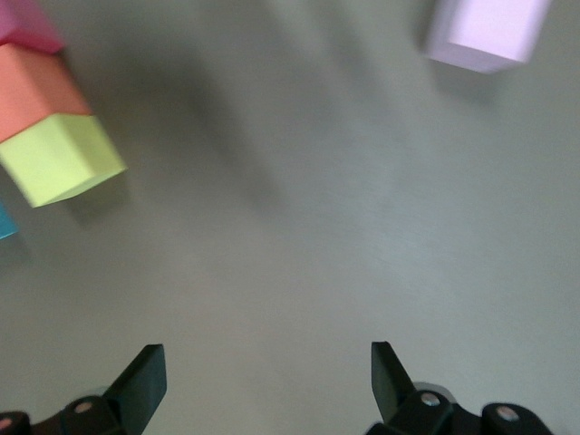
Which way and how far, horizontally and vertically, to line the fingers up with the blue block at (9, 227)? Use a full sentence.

The in-plane displacement between the gripper axis and the blue block at (9, 227) amounts to 28.7 cm to the left and 2.7 cm up.

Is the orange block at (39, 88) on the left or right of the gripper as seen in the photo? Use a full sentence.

In this image, the orange block at (39, 88) sits on the gripper's left.

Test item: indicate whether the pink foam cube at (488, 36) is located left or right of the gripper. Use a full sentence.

To line up with the pink foam cube at (488, 36), the gripper must shift right.

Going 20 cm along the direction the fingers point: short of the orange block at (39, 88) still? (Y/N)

N

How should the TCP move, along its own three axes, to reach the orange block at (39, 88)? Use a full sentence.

The hand-frame displacement from the fingertips to the orange block at (39, 88) is 20.0 cm to the left, 15.3 cm up and 14.8 cm forward.

